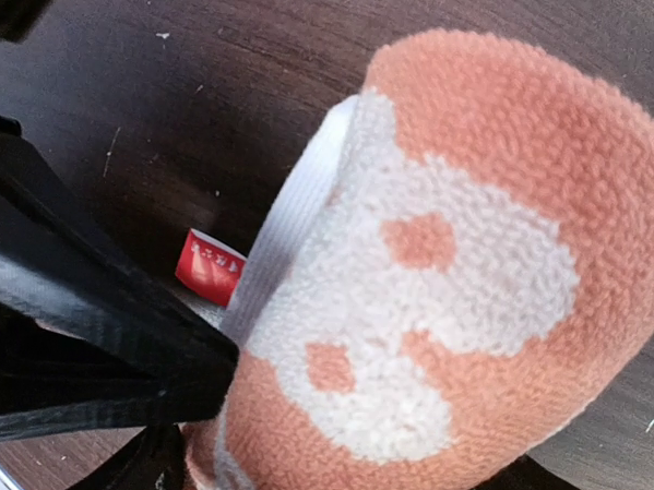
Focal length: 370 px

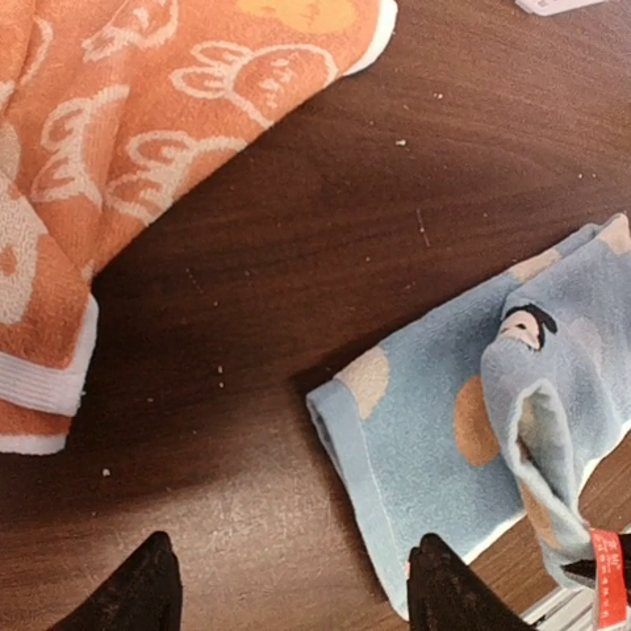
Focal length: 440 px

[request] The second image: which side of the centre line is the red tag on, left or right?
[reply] right
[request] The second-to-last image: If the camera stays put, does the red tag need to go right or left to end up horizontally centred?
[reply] right
